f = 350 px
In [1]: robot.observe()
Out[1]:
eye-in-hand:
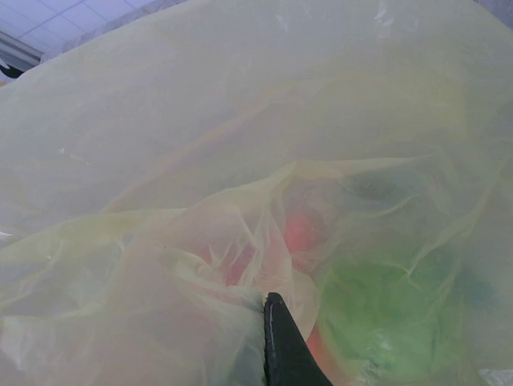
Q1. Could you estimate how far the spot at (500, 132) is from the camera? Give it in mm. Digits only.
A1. 214

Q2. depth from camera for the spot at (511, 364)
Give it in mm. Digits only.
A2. 182

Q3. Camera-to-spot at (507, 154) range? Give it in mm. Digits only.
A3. 209

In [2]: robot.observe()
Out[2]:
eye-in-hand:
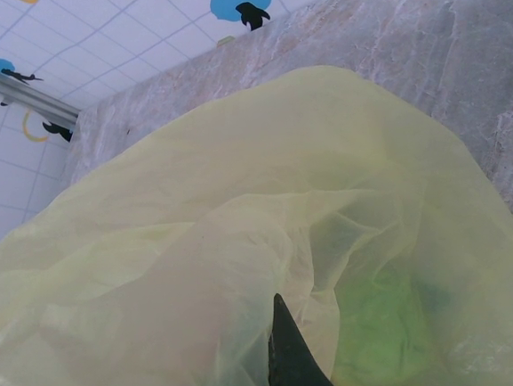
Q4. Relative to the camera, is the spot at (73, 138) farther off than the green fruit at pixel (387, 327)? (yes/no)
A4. Yes.

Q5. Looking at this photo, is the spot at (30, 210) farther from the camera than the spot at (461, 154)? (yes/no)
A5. Yes.

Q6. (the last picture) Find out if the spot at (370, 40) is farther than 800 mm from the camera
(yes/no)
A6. No.

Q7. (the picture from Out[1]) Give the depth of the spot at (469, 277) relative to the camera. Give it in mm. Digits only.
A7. 204

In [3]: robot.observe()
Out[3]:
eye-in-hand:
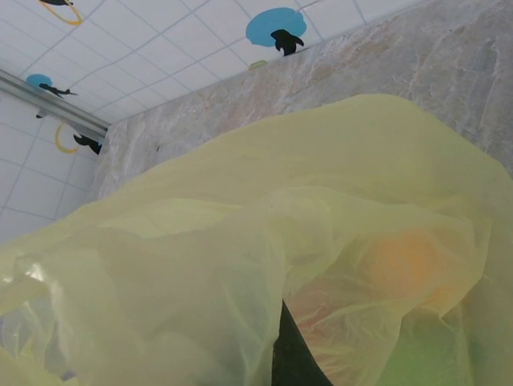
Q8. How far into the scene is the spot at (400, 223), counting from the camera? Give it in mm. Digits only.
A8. 214

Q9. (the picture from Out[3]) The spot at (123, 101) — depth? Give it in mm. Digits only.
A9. 726

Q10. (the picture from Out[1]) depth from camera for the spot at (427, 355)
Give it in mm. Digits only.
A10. 200

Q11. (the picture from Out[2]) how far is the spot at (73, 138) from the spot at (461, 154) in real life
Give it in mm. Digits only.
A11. 762

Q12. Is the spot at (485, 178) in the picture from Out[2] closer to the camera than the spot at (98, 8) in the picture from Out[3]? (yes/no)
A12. Yes.

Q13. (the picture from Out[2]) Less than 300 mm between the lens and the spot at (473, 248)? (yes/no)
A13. Yes.

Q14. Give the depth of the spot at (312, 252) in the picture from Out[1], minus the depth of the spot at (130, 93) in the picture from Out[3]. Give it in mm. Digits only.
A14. -449

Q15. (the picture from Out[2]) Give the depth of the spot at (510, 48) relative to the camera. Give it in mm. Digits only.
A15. 246

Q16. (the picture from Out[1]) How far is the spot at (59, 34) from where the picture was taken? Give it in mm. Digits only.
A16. 637

